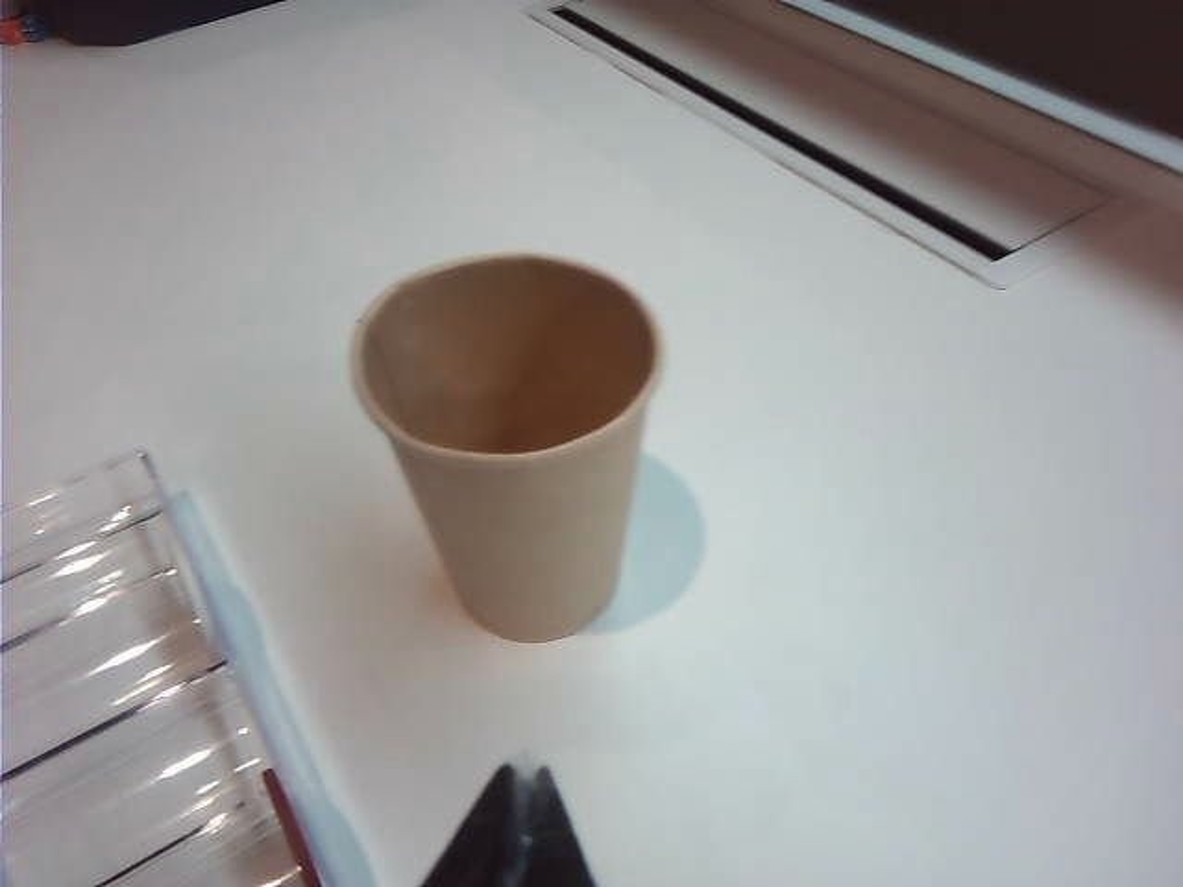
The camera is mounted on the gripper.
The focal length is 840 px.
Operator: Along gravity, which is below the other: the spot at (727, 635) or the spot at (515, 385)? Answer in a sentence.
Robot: It's the spot at (727, 635).
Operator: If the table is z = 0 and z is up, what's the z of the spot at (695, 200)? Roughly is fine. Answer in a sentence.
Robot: Its height is 0 mm.
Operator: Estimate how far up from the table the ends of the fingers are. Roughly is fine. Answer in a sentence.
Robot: I'd estimate 126 mm.
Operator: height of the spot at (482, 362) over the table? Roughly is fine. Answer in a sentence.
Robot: It's 65 mm up.
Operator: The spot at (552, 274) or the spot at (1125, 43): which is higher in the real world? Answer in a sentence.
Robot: It's the spot at (552, 274).
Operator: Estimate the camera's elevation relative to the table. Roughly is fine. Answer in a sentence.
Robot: The camera is at 221 mm.
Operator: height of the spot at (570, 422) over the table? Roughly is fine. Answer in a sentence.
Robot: Its height is 41 mm.
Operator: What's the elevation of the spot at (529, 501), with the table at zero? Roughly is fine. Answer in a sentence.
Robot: It's 77 mm up.
